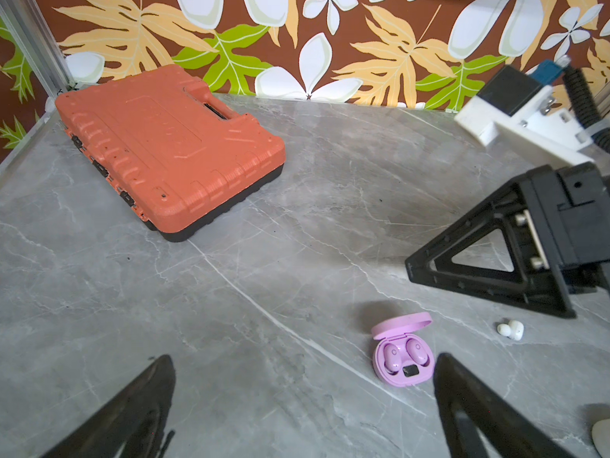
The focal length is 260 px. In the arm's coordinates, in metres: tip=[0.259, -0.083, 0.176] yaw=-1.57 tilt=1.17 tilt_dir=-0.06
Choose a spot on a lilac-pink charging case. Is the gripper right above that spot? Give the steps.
Lilac-pink charging case: at (394, 330)
Going straight down, the gripper lands at: (272, 424)
Error right in the image ≈ 0.108 m
Error up in the image ≈ 0.065 m
Image right, in the arm's axes = (cos(yaw), sin(yaw)) = (cos(-1.57), sin(-1.57)) = (0.001, -1.000)
Image up, in the arm's axes = (-sin(yaw), cos(yaw)) = (1.000, 0.001)
Move = error right × image right + error up × image up = 0.108 × (0.001, -1.000) + 0.065 × (1.000, 0.001) = (0.065, -0.108) m
Goal = tip + move = (0.259, -0.083) + (0.065, -0.108) = (0.324, -0.191) m
Distance to move = √(0.065² + (-0.108)²) = 0.126 m
Lined up (within 0.02 m)? 0.126 ≥ 0.02, so no
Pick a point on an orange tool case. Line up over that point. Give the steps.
Orange tool case: at (184, 156)
Going straight down, the gripper lands at: (272, 424)
Error right in the image ≈ -0.126 m
Error up in the image ≈ 0.239 m
Image right, in the arm's axes = (cos(yaw), sin(yaw)) = (cos(-1.57), sin(-1.57)) = (0.001, -1.000)
Image up, in the arm's axes = (-sin(yaw), cos(yaw)) = (1.000, 0.001)
Move = error right × image right + error up × image up = -0.126 × (0.001, -1.000) + 0.239 × (1.000, 0.001) = (0.239, 0.126) m
Goal = tip + move = (0.259, -0.083) + (0.239, 0.126) = (0.498, 0.043) m
Distance to move = √(0.239² + 0.126²) = 0.270 m
Lined up already (within 0.02 m)? 0.270 ≥ 0.02, so no
